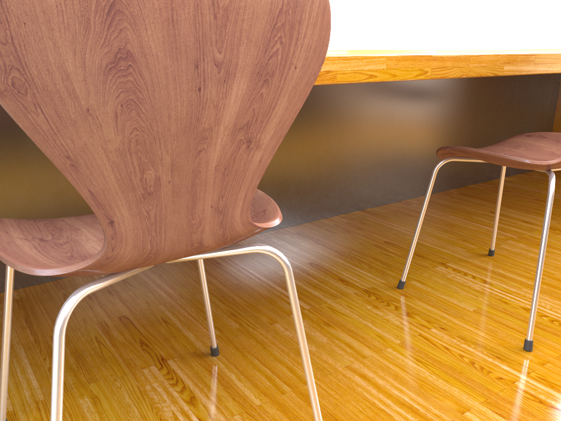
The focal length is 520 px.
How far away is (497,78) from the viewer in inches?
93.3

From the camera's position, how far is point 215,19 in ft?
1.70

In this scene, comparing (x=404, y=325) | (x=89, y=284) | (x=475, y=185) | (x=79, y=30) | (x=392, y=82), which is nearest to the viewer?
(x=79, y=30)

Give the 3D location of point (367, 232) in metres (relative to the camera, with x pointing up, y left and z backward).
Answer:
(-0.08, -0.30, -1.83)

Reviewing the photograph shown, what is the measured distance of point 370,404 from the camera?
0.95 meters

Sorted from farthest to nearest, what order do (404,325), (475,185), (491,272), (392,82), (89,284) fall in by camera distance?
(475,185), (392,82), (491,272), (404,325), (89,284)

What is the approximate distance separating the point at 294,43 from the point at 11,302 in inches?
22.9

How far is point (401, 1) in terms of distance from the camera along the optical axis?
7.69 ft

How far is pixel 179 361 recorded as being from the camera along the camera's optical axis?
107 centimetres

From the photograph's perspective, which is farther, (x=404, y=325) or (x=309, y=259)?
(x=309, y=259)

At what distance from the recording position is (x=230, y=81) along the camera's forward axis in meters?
0.56

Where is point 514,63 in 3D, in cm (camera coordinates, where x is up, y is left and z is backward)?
(33, -53, -118)

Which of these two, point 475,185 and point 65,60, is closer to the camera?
point 65,60

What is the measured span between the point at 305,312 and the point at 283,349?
0.17 m

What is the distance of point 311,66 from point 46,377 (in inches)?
31.6

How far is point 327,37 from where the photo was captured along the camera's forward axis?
24.8 inches

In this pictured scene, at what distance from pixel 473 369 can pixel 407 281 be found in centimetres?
41

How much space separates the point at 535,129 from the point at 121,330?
232 centimetres

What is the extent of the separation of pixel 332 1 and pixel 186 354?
4930 mm

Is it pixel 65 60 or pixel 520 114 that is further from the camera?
pixel 520 114

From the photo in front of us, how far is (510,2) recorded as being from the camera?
403 centimetres

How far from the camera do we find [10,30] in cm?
43

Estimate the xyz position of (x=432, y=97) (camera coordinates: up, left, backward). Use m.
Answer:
(0.46, -0.62, -2.15)
